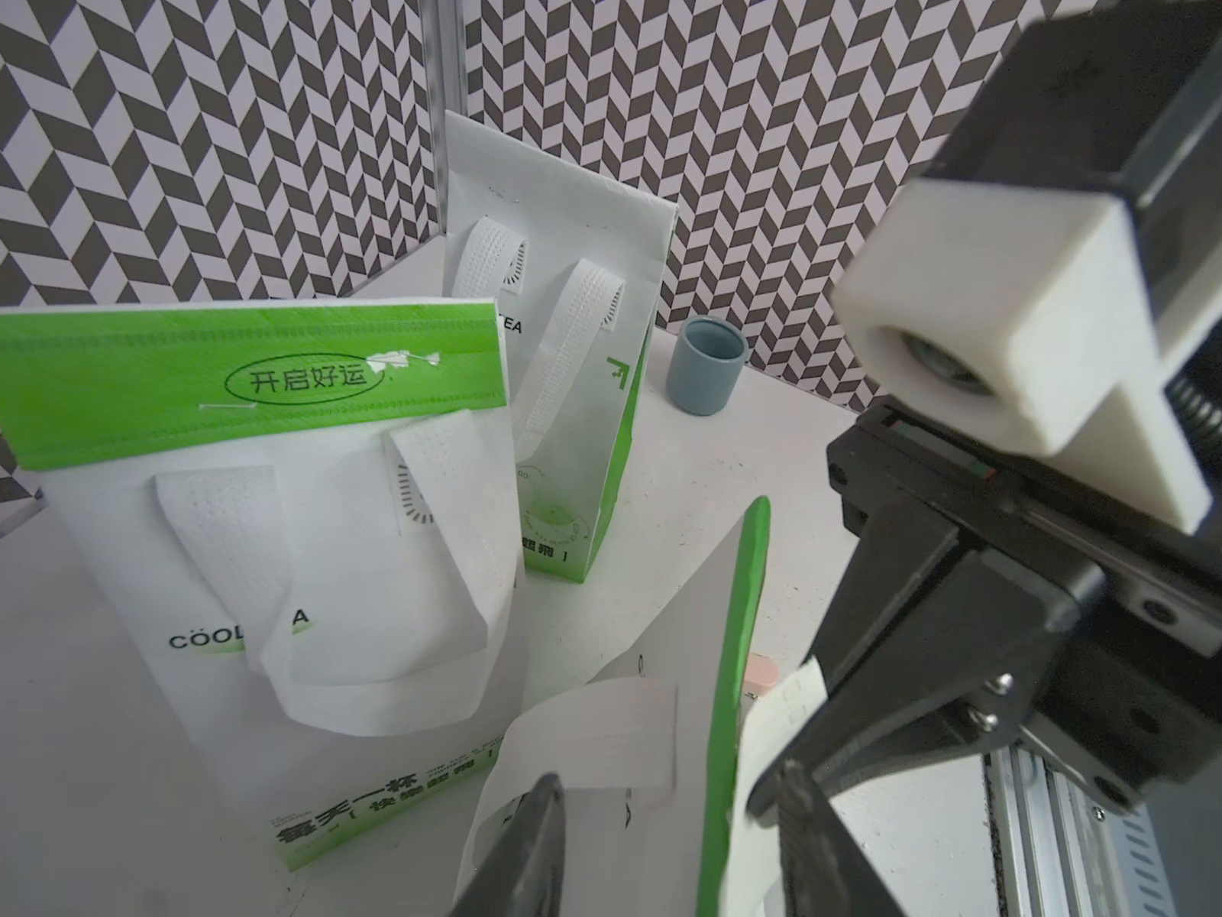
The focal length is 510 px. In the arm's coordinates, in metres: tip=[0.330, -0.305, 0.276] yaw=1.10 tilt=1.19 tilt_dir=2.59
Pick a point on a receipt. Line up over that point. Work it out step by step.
Receipt: at (773, 726)
Going straight down, the gripper lands at: (561, 908)
Error right in the picture ~ 0.027 m
Error up in the picture ~ 0.011 m
Picture right, in the arm's axes = (cos(yaw), sin(yaw)) = (cos(1.10), sin(1.10)) = (0.454, 0.891)
Picture up, in the arm's axes = (-sin(yaw), cos(yaw)) = (-0.891, 0.454)
Move = error right * picture right + error up * picture up = 0.027 * (0.454, 0.891) + 0.011 * (-0.891, 0.454) = (0.002, 0.029) m
Target = tip + move = (0.330, -0.305) + (0.002, 0.029) = (0.332, -0.276) m
Distance to move = sqrt(0.002**2 + 0.029**2) = 0.029 m
Lined up already (within 0.02 m)? 0.029 >= 0.02, so no
